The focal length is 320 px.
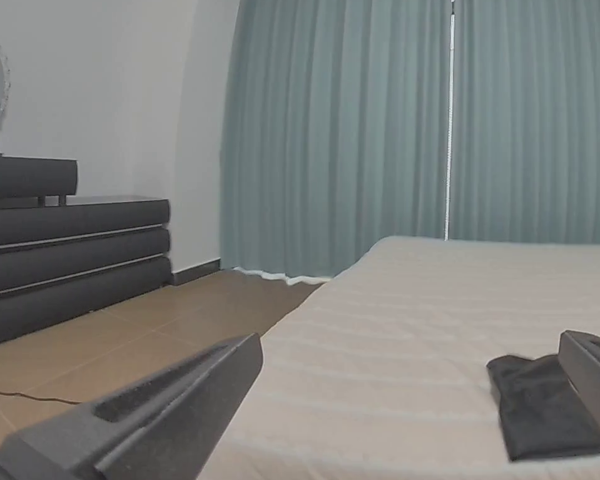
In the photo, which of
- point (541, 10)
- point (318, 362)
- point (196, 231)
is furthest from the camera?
point (196, 231)

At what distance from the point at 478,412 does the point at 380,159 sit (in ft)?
5.939

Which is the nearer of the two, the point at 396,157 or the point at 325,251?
the point at 396,157

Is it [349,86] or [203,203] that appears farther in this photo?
[203,203]

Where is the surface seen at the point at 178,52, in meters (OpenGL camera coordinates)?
(-0.875, 1.173, -1.972)

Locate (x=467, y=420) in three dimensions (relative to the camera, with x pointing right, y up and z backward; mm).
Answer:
(190, -237, -350)

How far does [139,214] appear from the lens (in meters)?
1.961

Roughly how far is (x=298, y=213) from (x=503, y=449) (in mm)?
2051

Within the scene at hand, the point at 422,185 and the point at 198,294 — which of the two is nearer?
the point at 422,185

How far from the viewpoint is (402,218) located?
6.488 feet

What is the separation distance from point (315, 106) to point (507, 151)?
1.315 m

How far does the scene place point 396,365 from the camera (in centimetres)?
50.5

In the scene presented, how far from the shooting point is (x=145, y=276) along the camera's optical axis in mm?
2005

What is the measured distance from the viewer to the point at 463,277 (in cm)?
94.9

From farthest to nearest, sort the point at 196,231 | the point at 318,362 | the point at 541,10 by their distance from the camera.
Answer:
the point at 196,231 > the point at 541,10 > the point at 318,362

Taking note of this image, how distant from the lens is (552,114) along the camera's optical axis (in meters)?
1.450

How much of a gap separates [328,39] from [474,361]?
7.222ft

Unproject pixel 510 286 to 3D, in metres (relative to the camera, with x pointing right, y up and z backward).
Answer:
(0.592, -0.156, -0.809)

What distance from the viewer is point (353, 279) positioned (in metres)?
0.990

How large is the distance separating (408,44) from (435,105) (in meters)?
0.457

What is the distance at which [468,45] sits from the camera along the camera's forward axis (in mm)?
1599

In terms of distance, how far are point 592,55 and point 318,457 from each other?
240.6 centimetres

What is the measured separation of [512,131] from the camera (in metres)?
1.589
